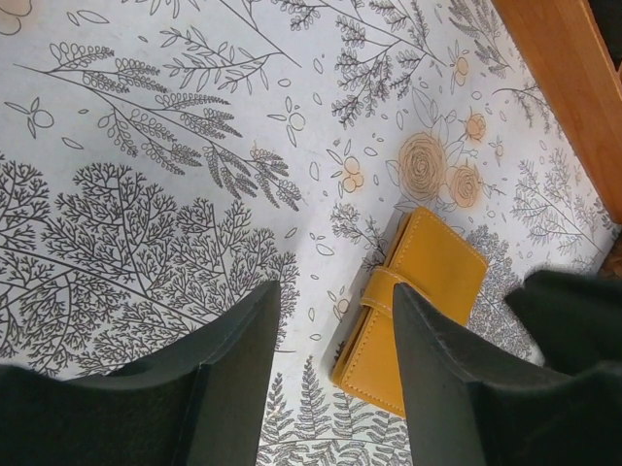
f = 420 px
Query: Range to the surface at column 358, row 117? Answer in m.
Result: Approx. 0.212 meters
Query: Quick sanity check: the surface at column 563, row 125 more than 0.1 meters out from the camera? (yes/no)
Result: Yes
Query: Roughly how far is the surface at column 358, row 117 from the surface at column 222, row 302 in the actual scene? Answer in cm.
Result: Approx. 11.2 centimeters
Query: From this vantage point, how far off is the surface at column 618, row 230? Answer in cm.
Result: Approx. 38.8 centimeters
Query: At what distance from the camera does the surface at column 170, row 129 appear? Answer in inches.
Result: Approx. 6.5 inches
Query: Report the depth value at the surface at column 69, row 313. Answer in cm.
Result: Approx. 15.2 centimeters
